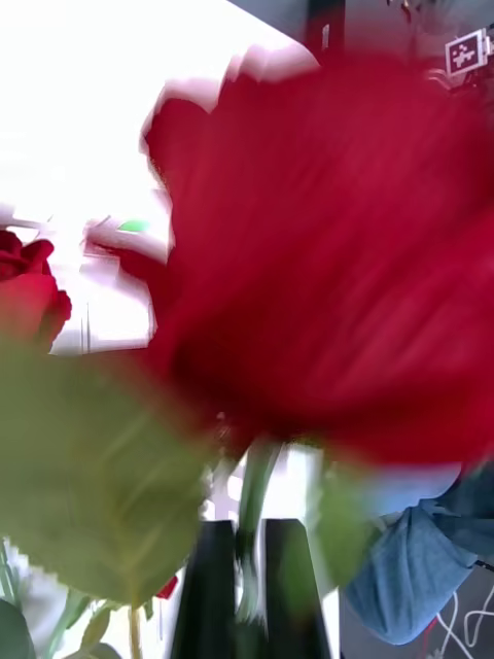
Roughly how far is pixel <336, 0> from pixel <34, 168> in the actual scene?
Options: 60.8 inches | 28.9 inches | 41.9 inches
60.8 inches
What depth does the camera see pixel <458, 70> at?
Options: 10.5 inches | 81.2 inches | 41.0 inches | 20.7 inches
41.0 inches
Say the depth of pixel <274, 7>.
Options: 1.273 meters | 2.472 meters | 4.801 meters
1.273 meters
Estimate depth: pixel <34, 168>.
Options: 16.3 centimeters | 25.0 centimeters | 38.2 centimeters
25.0 centimeters
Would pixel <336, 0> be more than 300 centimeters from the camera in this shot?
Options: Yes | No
No
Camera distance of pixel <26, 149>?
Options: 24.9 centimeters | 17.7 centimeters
24.9 centimeters
